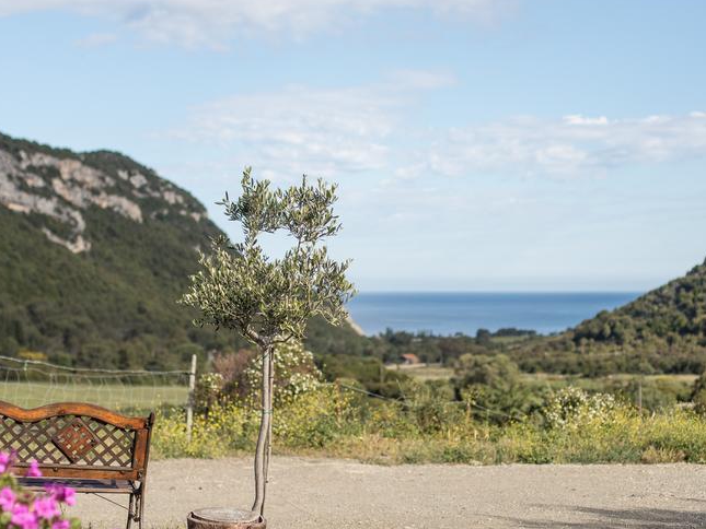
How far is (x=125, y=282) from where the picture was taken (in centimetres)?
4714

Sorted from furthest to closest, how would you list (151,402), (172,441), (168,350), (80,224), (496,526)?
(80,224) > (168,350) > (151,402) > (172,441) > (496,526)

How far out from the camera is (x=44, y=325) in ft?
120

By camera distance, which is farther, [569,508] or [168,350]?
[168,350]

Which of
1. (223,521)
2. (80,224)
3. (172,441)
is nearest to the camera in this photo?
(223,521)

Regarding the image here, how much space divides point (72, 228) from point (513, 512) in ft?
146

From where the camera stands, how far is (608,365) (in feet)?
91.5

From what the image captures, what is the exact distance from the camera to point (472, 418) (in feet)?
49.5

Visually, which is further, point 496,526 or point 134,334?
point 134,334

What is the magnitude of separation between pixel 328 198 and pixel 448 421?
8363mm

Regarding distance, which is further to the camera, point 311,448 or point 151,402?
point 151,402

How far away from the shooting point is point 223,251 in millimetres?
6683

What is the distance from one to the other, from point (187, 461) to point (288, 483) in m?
1.87

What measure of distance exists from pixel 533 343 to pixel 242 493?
2916 cm

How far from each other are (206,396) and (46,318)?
23316mm

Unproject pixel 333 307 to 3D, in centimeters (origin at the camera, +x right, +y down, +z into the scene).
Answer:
(-14, 31, 668)

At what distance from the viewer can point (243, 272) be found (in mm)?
6508

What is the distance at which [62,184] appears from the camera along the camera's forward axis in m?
54.8

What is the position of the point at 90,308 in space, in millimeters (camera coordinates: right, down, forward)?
(-11453, 1933, 41091)

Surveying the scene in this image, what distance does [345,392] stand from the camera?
1523 centimetres

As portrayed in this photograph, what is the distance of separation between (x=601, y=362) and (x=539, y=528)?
68.7ft

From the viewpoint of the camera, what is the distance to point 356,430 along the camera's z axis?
44.6 feet

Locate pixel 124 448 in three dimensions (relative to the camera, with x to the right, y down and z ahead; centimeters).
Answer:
(-164, 132, 677)
